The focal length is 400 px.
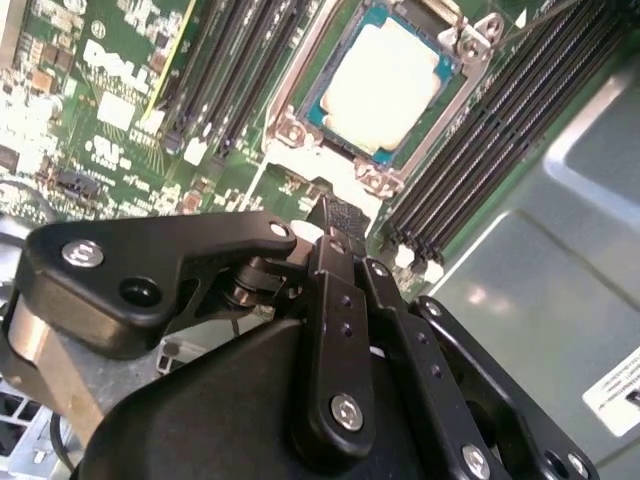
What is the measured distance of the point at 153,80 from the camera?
170 mm

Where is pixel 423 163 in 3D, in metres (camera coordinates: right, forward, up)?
(0.052, 0.197, 0.038)

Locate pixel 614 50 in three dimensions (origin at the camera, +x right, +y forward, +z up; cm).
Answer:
(13.4, 17.8, 8.6)

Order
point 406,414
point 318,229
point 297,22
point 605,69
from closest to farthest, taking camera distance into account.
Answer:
point 406,414, point 318,229, point 297,22, point 605,69

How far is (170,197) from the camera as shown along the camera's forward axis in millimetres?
196

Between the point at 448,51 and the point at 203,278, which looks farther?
the point at 448,51

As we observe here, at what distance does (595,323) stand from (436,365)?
0.308ft

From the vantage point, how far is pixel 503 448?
0.09 metres

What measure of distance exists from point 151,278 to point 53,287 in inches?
0.59

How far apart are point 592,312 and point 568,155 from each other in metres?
0.08

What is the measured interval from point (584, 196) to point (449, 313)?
0.10 metres

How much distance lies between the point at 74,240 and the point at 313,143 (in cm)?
12.9

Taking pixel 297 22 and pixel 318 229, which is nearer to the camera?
pixel 318 229

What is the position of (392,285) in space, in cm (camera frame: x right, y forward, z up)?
(2.3, 12.5, -1.4)

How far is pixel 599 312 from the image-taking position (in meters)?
0.14

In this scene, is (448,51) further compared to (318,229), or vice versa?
(448,51)

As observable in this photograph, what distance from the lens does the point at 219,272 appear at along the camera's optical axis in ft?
0.32

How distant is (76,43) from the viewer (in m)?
0.16

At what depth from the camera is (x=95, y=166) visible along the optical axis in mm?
186

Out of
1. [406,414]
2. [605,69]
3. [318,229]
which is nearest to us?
[406,414]

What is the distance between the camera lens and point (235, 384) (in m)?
0.07

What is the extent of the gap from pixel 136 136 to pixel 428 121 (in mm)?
136

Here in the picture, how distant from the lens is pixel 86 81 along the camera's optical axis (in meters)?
0.17
